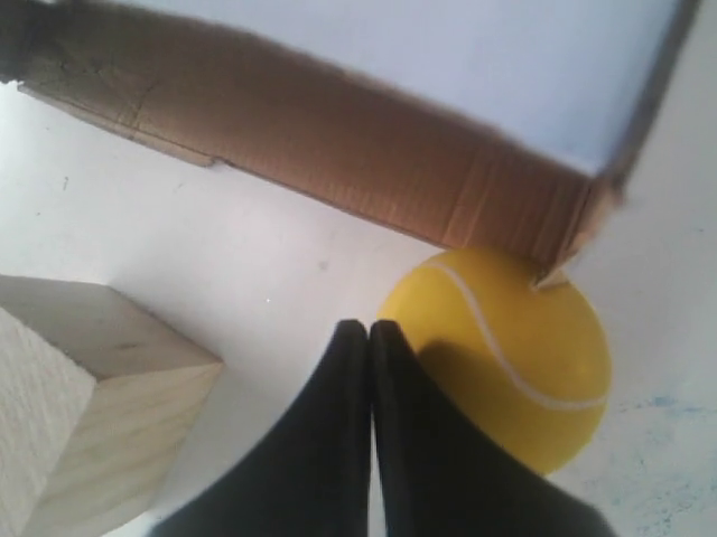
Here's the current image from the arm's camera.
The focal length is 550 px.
**Question:** Which is more close to camera, the open cardboard box at [336, 145] or the pale wooden cube at [77, 393]?
**Answer:** the pale wooden cube

**Question:** What's the range from the camera to pixel [324, 384]?
**Answer:** roughly 92 millimeters

**Question:** How far away does pixel [621, 450] sit from the point where this was shot?
**Answer:** roughly 151 millimeters

**Question:** Hey, which is nearer the camera, pixel [453, 46] or pixel [17, 479]?
**Answer:** pixel [17, 479]

**Question:** How far into the scene is pixel [65, 100], counting from the camera?
**Answer:** roughly 236 millimeters

**Question:** depth of pixel [612, 280]
**Answer:** roughly 160 millimeters

